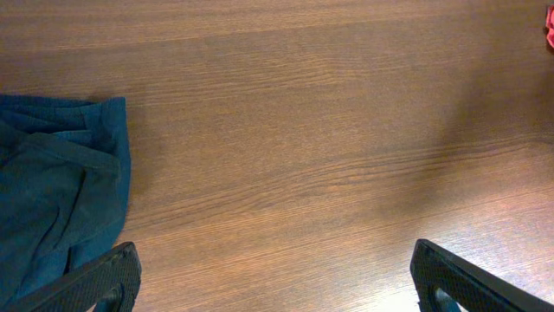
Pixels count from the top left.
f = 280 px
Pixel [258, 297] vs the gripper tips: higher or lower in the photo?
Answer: In the photo, pixel [258, 297] appears lower than the gripper tips.
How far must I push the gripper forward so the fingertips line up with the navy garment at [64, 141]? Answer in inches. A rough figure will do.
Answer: Moving straight along its axis, the tool tip reaches the level of the navy garment at [64, 141] after 8 in.
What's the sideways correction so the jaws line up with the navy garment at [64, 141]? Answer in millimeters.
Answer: The horizontal offset in the image from the tool tip to the navy garment at [64, 141] is 236 mm left.
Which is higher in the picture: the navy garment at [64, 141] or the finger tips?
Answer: The navy garment at [64, 141] is higher in the picture.
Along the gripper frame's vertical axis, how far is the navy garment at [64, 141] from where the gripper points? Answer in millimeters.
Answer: The up/down move of the end effector in its own frame that lines it up with the navy garment at [64, 141] is 49 mm down.
